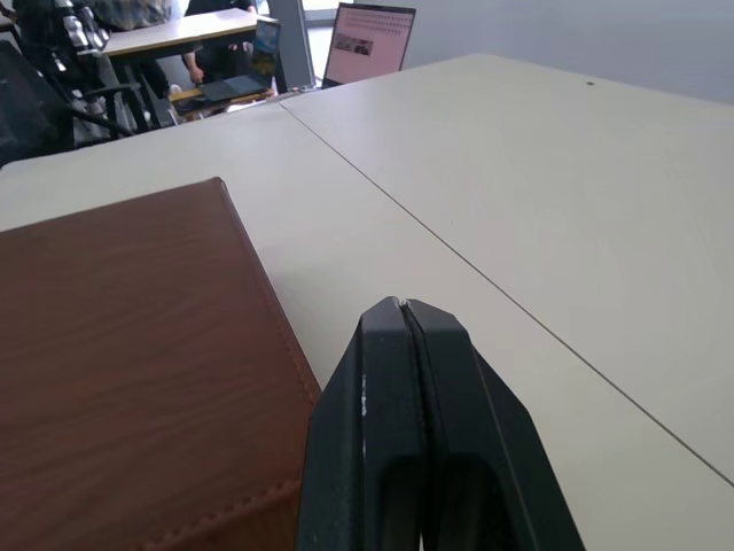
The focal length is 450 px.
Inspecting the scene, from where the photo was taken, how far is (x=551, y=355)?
233 mm

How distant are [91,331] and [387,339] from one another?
5.92 inches

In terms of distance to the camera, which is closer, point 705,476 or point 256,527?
point 256,527

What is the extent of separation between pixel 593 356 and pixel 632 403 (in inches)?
1.19

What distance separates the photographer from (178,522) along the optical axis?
10.7 centimetres

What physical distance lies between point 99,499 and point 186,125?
0.665 metres

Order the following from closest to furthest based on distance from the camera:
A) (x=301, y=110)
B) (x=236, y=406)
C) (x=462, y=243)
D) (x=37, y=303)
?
(x=236, y=406) → (x=37, y=303) → (x=462, y=243) → (x=301, y=110)

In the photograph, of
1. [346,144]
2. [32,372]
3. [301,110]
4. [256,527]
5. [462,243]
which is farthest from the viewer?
[301,110]

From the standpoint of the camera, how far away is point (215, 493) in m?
0.113

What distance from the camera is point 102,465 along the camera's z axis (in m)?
0.124

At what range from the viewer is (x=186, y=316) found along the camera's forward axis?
0.178 metres

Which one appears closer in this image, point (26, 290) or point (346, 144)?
point (26, 290)

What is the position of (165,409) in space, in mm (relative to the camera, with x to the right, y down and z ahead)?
(-63, 42, 138)

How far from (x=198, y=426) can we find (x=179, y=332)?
0.050 metres

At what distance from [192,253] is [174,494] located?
132 mm

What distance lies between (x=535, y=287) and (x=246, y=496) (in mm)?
220

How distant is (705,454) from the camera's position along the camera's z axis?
18.2 cm

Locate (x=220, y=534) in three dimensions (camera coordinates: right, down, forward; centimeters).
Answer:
(-3.5, 6.2, 10.5)

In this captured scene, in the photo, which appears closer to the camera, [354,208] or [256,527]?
[256,527]

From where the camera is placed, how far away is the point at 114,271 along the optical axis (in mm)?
209

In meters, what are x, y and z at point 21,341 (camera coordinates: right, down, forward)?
(-0.133, 0.026, 0.169)

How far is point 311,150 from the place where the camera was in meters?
0.526

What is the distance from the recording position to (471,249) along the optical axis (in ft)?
1.051
